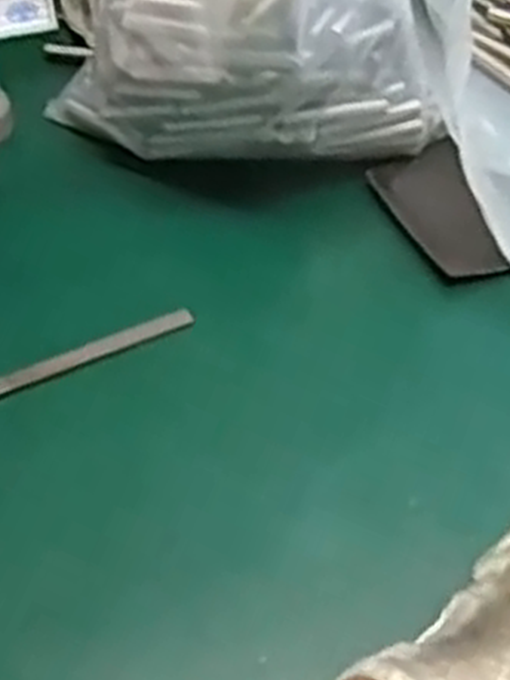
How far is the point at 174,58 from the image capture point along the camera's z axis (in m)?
0.436

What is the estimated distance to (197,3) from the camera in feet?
1.358

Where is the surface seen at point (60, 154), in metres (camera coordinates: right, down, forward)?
(-0.085, -0.082, 0.508)

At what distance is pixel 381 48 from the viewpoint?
0.451 meters

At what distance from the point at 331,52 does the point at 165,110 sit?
7.7 centimetres

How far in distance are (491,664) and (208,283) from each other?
0.742 feet

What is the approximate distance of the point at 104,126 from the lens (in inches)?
19.33

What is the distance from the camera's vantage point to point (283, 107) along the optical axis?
435 millimetres

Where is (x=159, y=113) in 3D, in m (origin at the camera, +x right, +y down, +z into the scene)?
(-0.038, -0.091, 0.463)

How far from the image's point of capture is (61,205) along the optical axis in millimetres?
490

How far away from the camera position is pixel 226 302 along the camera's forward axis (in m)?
0.465

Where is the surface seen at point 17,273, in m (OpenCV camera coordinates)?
(-0.095, -0.027, 0.471)

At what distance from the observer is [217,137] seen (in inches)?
18.14

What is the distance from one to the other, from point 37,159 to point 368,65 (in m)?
0.152

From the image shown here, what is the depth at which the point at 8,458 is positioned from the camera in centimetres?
42.2
